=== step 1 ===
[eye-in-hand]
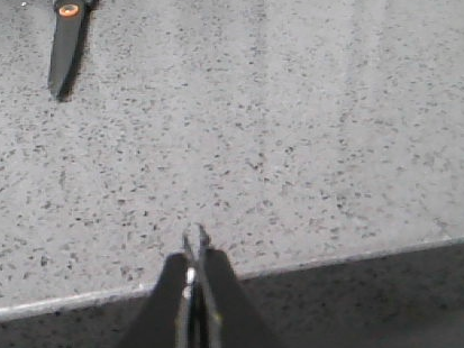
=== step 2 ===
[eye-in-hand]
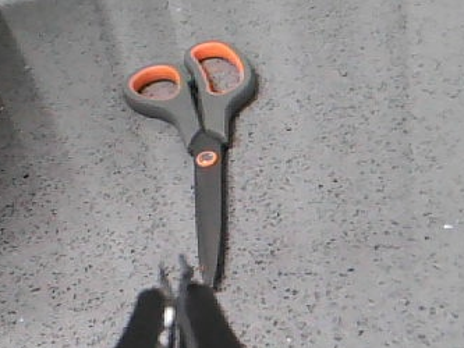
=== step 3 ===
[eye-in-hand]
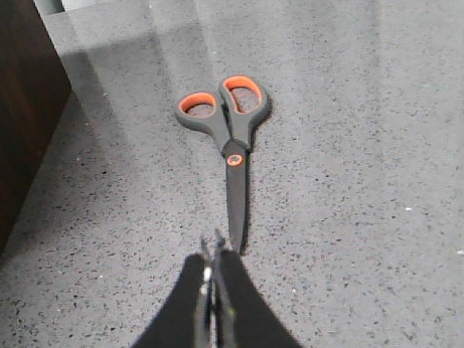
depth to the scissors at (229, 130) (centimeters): 38.2
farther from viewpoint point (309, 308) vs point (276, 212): point (276, 212)
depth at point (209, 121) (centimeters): 39.0
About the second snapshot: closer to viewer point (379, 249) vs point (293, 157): point (379, 249)
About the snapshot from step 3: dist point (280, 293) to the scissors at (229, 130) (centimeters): 15.4
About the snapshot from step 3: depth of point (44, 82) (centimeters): 44.1
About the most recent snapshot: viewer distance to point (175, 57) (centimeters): 51.9
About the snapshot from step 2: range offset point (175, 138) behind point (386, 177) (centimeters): 5.3
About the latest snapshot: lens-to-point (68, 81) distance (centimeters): 50.2
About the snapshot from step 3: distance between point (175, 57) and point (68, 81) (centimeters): 11.4
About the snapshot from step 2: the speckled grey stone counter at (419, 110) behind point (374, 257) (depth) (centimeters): 7.2
